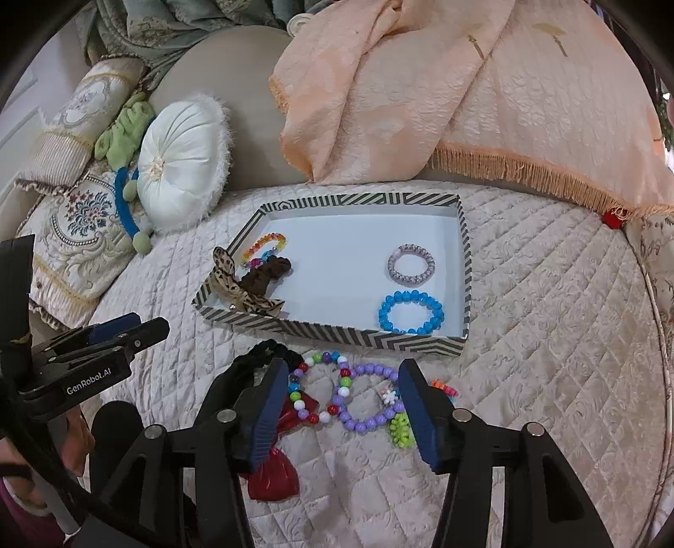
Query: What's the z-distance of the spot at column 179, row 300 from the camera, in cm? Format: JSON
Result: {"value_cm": 38.8}
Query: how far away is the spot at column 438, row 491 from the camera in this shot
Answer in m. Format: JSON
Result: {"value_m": 0.148}
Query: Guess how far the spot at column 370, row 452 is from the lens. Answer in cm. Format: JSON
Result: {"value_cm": 18.4}
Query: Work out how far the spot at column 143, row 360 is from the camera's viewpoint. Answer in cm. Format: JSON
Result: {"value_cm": 31.6}
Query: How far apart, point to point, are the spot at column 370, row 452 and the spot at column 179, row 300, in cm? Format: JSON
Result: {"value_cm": 38.3}
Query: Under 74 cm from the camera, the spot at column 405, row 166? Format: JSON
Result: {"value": true}
